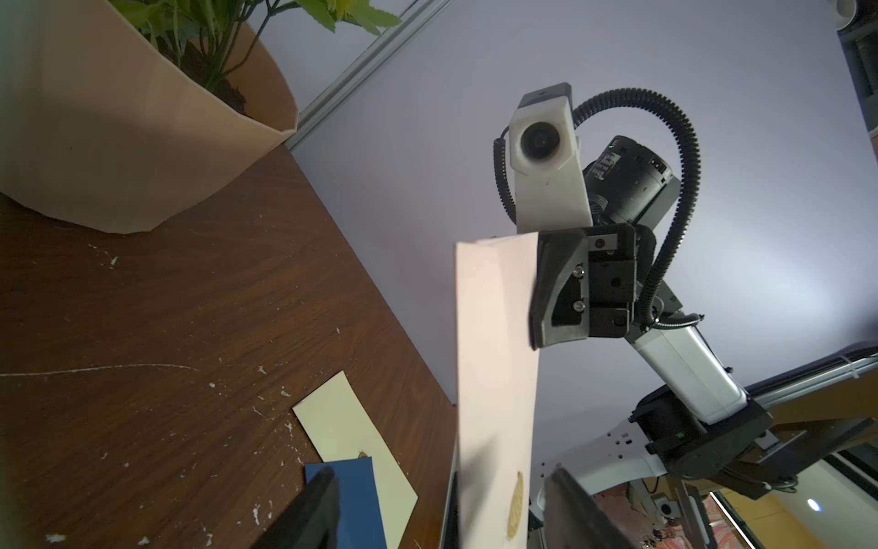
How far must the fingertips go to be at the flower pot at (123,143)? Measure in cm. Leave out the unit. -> 28.0
